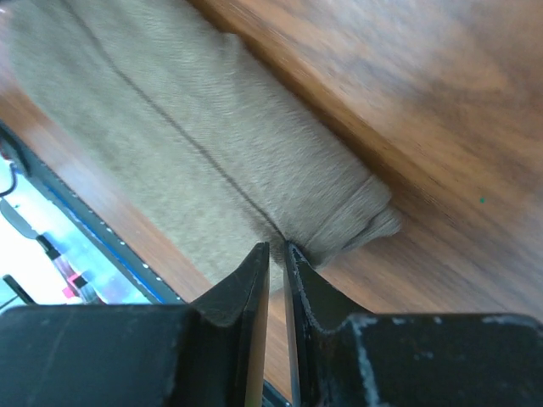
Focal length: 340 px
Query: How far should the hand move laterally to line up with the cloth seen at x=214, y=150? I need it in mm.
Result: 29 millimetres left
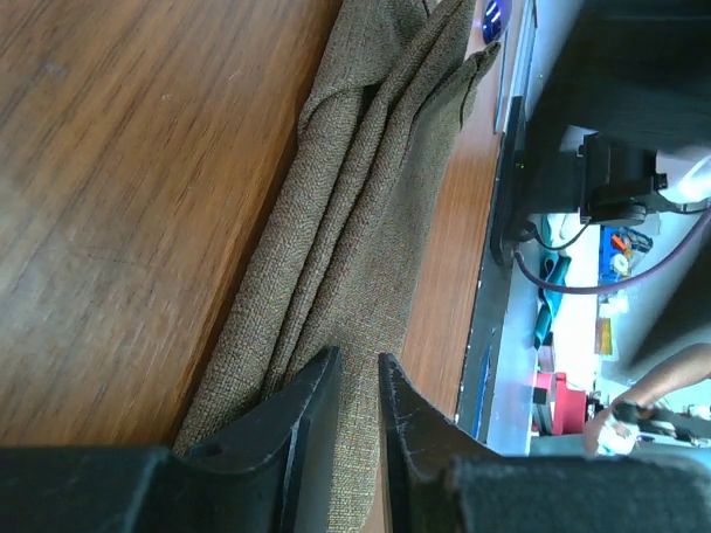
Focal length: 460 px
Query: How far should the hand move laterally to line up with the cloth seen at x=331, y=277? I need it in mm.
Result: 7 millimetres left
